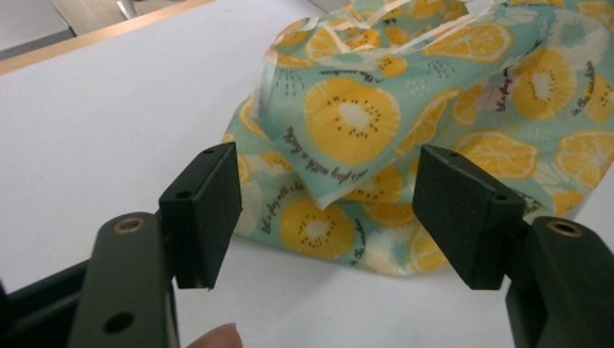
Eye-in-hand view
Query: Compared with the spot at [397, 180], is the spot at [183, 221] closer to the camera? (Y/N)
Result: Y
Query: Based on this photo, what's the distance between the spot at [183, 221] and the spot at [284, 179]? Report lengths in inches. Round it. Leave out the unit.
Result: 5
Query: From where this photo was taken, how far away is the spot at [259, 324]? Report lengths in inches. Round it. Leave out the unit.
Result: 7
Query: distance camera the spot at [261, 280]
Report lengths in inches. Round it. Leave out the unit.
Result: 8
